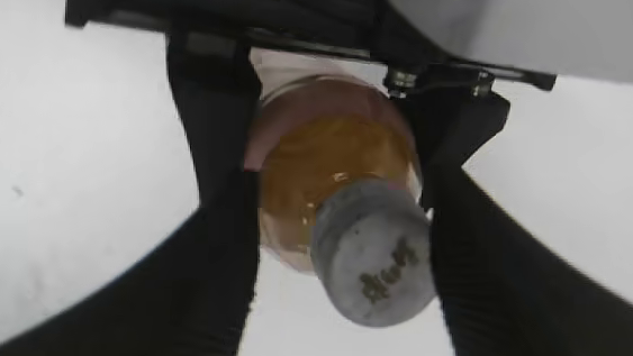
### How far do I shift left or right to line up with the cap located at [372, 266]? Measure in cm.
right by 0.5

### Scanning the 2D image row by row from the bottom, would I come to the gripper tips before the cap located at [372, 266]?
no

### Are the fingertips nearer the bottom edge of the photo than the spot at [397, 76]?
yes

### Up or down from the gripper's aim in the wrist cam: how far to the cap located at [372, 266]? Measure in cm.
down by 0.8

